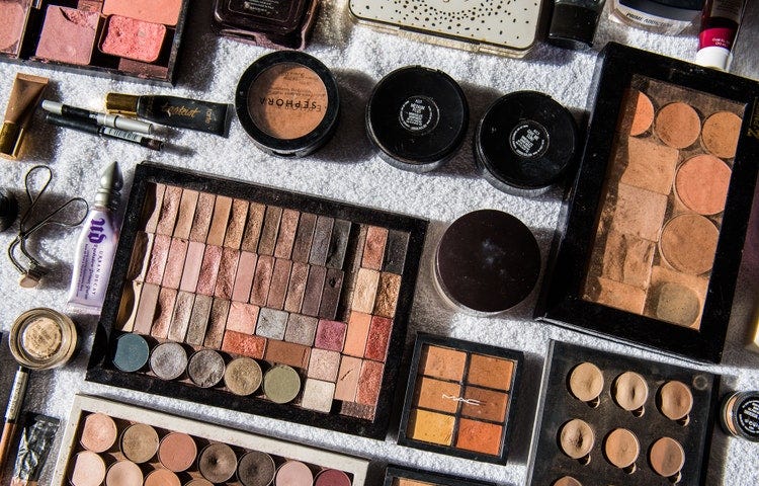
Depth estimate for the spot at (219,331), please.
Roughly 784mm
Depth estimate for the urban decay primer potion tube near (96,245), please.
Roughly 794mm
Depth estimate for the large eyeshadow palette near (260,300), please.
Roughly 785mm
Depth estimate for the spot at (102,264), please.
Roughly 794mm
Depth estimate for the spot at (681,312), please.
Roughly 771mm
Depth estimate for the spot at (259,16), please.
Roughly 781mm
